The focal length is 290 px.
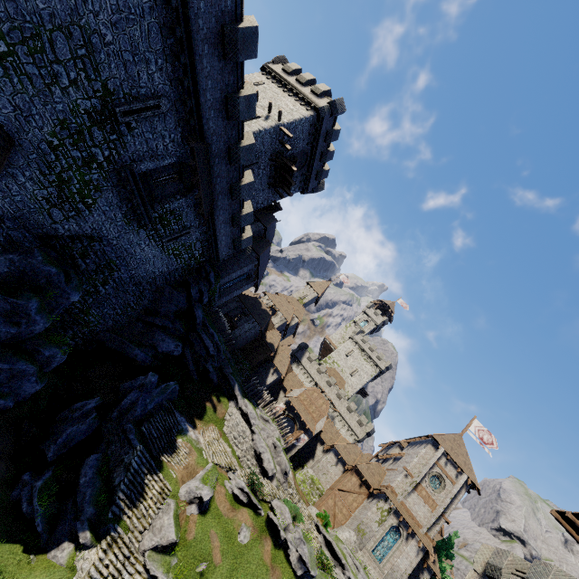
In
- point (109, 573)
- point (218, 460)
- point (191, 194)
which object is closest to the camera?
point (109, 573)

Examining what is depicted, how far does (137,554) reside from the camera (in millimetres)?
15625

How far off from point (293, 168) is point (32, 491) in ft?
99.3

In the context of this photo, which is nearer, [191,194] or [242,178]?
[191,194]

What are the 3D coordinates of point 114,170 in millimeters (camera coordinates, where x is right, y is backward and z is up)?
(-9481, -15680, 6443)

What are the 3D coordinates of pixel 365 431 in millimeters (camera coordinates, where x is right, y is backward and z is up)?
(14251, -53969, -26394)

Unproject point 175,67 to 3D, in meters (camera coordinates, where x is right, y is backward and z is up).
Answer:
(-5.56, -14.05, 10.78)

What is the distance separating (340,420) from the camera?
180 ft

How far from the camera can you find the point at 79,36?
11.3 metres

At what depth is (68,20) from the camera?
1084 cm

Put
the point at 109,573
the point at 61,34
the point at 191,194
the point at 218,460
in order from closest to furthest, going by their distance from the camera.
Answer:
the point at 61,34 → the point at 109,573 → the point at 191,194 → the point at 218,460

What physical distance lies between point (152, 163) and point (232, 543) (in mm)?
25461

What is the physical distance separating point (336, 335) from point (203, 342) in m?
48.2

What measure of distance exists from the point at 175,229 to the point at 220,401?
1935 cm

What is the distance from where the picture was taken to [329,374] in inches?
2469

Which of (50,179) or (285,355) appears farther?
(285,355)

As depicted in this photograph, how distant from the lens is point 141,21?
39.7 ft

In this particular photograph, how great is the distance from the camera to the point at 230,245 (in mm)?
26688

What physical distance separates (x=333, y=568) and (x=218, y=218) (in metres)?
33.3

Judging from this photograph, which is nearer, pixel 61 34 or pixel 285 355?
pixel 61 34

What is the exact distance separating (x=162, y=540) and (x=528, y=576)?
66.5 ft

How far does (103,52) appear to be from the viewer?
1207 centimetres

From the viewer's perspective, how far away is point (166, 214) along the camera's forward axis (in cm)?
2019
